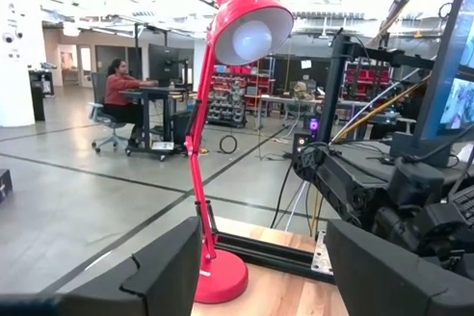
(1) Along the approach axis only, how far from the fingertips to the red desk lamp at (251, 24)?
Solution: 381mm.
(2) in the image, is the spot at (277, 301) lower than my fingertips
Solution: Yes.
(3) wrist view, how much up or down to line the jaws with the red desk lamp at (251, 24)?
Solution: Up by 106mm.
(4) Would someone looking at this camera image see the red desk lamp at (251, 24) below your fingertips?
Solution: No.
